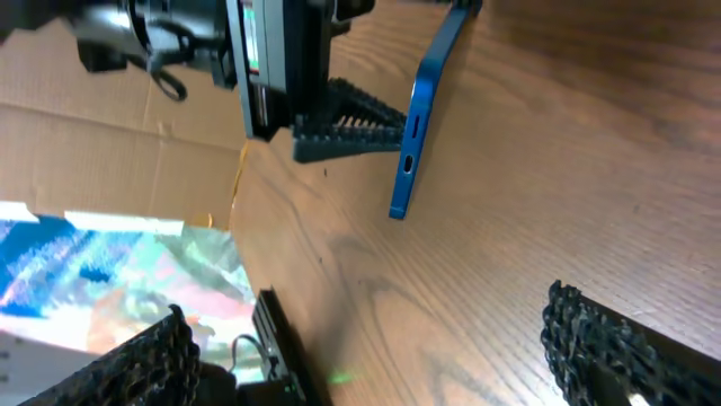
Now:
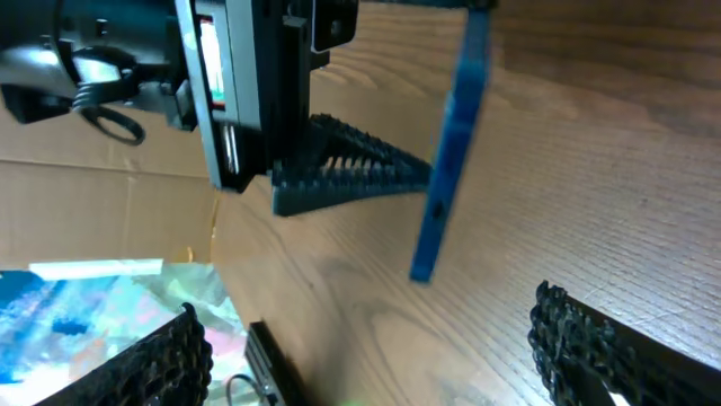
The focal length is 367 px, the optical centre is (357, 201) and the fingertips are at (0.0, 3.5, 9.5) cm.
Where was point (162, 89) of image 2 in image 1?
[211, 56]
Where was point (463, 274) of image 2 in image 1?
[462, 261]
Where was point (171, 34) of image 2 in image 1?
[220, 10]
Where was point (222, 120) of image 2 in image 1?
[256, 82]
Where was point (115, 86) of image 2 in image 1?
[176, 52]
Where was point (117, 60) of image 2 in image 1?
[178, 30]
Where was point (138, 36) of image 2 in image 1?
[194, 11]
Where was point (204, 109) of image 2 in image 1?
[242, 70]
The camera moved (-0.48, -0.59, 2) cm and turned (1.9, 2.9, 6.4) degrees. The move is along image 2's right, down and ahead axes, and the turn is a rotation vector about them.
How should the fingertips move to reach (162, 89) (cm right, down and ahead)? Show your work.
Match in image 1: (211, 56)
Lens distortion: small, but the parallax is too slight for a reliable depth
Estimated depth ≈ 14.1 cm
Right of the camera = (x − centre x) × depth / focal length = (162 − 357) × 14.1 / 367 = -7.5 cm
Down from the camera = (y − centre y) × depth / focal length = (89 − 201) × 14.1 / 367 = -4.3 cm
Offset = (right, down, depth) − fingertips = (-7.5, -4.3, 14.1) − (0.0, 3.5, 9.5) = (-7.5, -7.8, 4.6) cm
Would closing now pinch that exact spot? no
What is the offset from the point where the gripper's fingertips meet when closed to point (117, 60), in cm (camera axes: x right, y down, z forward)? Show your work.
Match in image 1: (178, 30)
Lens distortion: small, but the parallax is too slight for a reliable depth
Estimated depth ≈ 13.7 cm
Right of the camera = (x − centre x) × depth / focal length = (117 − 357) × 13.7 / 367 = -9.0 cm
Down from the camera = (y − centre y) × depth / focal length = (60 − 201) × 13.7 / 367 = -5.3 cm
Offset = (right, down, depth) − fingertips = (-9.0, -5.3, 13.7) − (0.0, 3.5, 9.5) = (-9.0, -8.8, 4.2) cm
Would closing now pinch that exact spot? no
